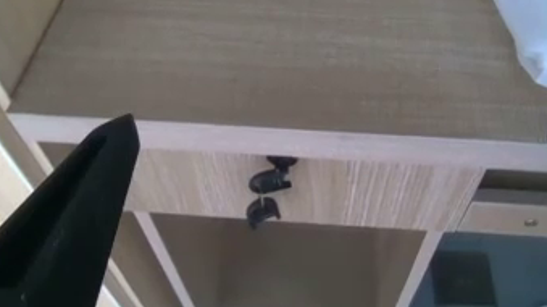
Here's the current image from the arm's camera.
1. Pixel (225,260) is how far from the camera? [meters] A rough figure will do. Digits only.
0.81
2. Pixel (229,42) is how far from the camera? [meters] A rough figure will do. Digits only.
0.35
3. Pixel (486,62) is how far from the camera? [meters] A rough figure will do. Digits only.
0.33
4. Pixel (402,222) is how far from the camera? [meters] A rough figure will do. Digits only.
0.40
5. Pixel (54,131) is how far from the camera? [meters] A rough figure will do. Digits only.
0.33
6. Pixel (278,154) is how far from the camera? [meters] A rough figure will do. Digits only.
0.32
